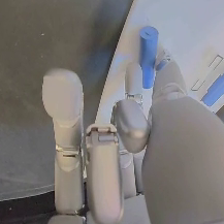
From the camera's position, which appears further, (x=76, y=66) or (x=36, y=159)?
(x=36, y=159)

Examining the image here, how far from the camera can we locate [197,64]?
0.134m

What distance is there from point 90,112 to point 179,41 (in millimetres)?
108

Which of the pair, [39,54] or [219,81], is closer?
[39,54]

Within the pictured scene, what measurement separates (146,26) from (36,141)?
0.162 m

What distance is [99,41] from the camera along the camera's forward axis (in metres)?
0.099

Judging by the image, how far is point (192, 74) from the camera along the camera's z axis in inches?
5.68

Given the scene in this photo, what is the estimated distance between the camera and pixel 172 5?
0.276 feet

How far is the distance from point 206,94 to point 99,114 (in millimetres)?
152

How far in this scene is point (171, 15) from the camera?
9.0 centimetres

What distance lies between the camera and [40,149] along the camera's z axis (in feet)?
0.605

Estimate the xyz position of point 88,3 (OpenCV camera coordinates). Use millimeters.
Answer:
(-18, -51, 77)

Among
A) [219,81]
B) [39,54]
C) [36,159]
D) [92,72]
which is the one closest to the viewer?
[39,54]

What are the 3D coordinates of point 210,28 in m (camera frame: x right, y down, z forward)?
(0.092, -0.069, 0.104)

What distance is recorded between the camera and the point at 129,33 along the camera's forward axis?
0.318 ft

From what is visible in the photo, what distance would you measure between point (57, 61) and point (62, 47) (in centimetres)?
1.1

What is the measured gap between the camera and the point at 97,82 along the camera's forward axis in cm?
12.9
